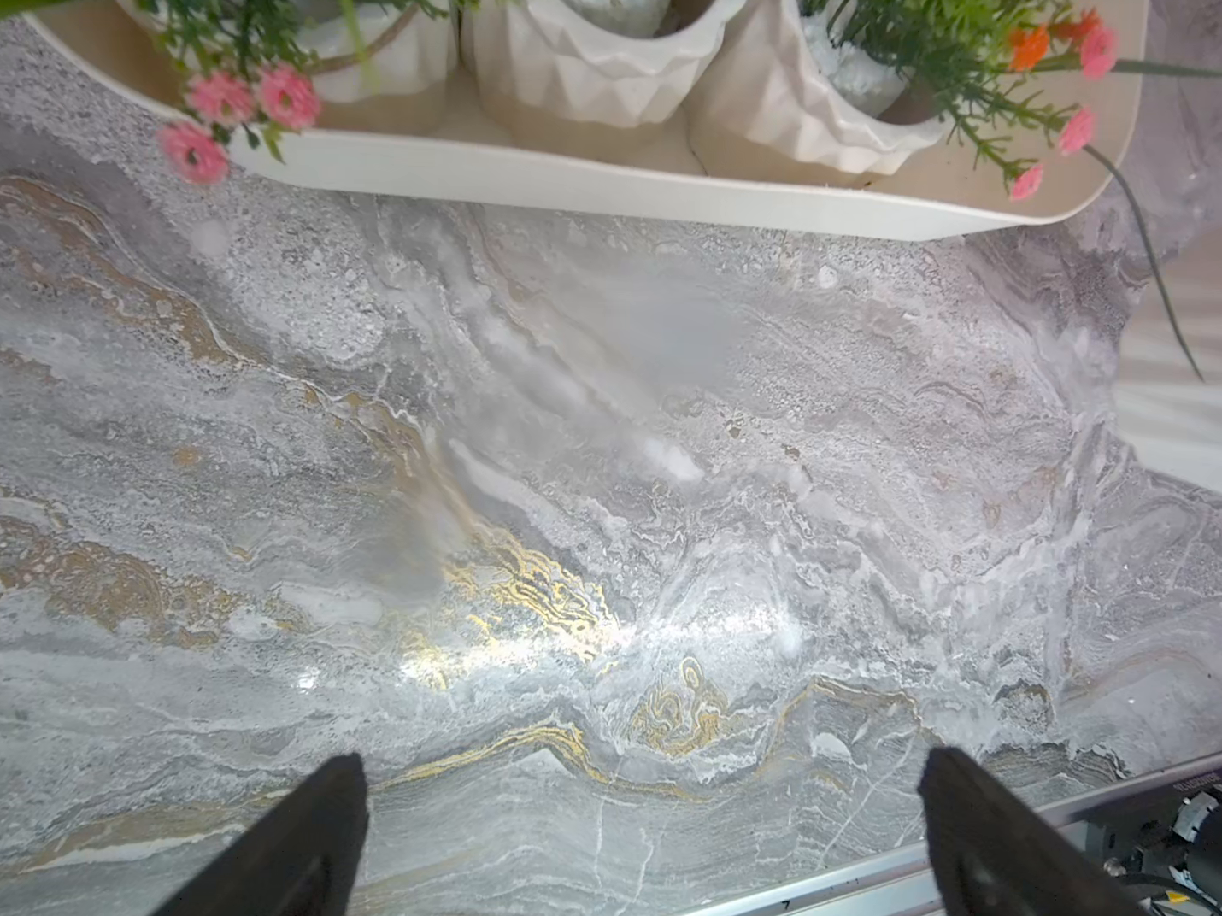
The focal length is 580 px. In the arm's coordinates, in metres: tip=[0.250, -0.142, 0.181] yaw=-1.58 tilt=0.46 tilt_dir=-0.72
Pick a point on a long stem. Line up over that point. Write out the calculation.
Long stem: pixel (1135, 202)
Where the gripper would land: (531, 525)
Offset right in the picture: about 0.352 m
Offset up in the picture: about 0.155 m
Picture right, in the arm's axes = (cos(yaw), sin(yaw)) = (cos(-1.58), sin(-1.58)) = (-0.009, -1.000)
Picture up, in the arm's axes = (-sin(yaw), cos(yaw)) = (1.000, -0.009)
Move = offset right * picture right + offset up * picture up = 0.352 * (-0.009, -1.000) + 0.155 * (1.000, -0.009) = (0.152, -0.353) m
Goal = tip + move = (0.250, -0.142) + (0.152, -0.353) = (0.402, -0.495) m
Length of the move = sqrt(0.152^2 + (-0.353)^2) = 0.384 m
Already lined up (within 0.02 m)? 0.384 >= 0.02, so no
